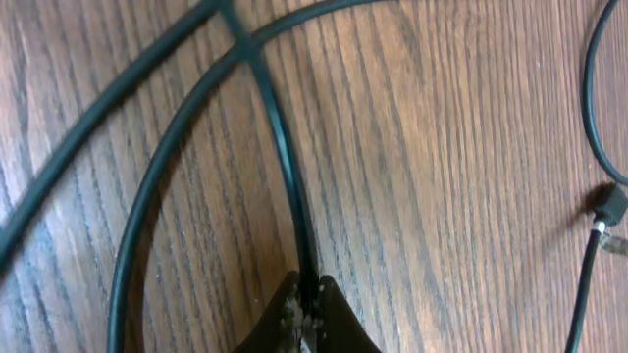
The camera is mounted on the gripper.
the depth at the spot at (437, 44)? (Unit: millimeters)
128 millimeters
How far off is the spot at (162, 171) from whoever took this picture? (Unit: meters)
0.093 meters
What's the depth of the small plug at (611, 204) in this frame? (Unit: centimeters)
15.7 centimeters
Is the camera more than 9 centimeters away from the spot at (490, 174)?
Yes
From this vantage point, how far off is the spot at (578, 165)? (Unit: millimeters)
161 millimeters
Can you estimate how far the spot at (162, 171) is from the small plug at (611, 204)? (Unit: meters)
0.204 meters
